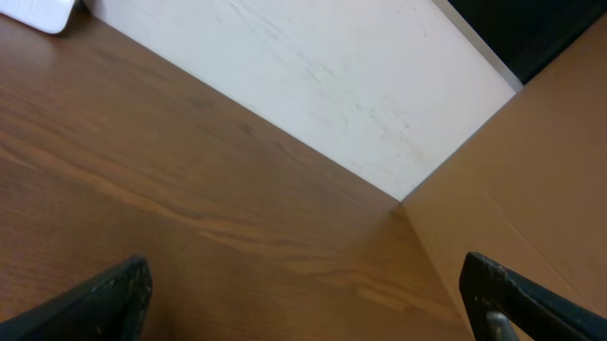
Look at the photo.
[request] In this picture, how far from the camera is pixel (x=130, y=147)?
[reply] Approximately 0.33m.
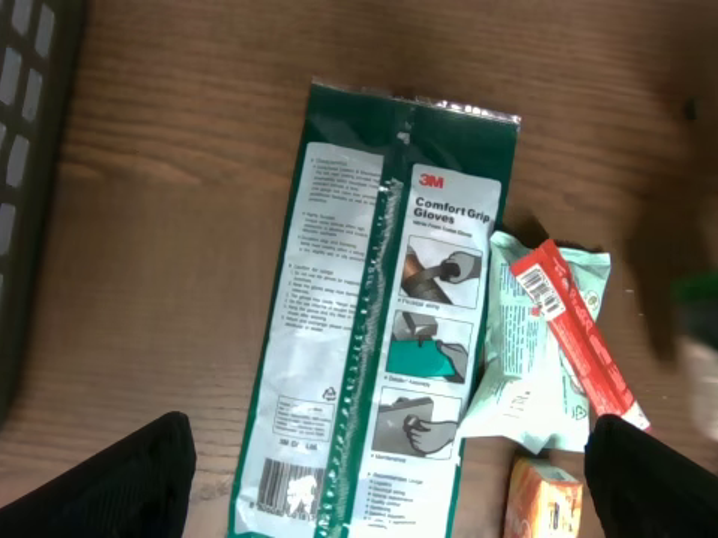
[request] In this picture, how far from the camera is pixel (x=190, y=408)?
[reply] Approximately 0.30m.
